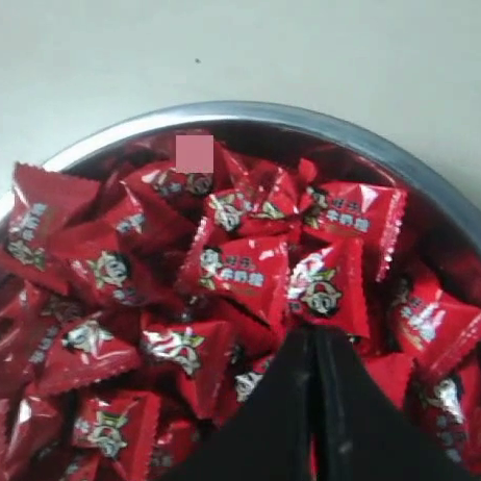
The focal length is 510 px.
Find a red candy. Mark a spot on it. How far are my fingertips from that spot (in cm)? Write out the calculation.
Where the fingertips would meet: at (315, 364), depth: about 12.0 cm
Red candy: at (438, 328), depth: about 15.8 cm
Ahead = object depth - fingertip depth = 15.8 - 12.0 = 3.8 cm
Right of the fingertips: about 3.8 cm
Down from the fingertips: about -0.1 cm
Total distance = sqrt(ahead^2 + right^2 + down^2) = sqrt(3.8^2 + 3.8^2 + (-0.1)^2) = 5.4 cm
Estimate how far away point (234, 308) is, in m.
0.177
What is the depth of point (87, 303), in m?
0.191
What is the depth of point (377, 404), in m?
0.083
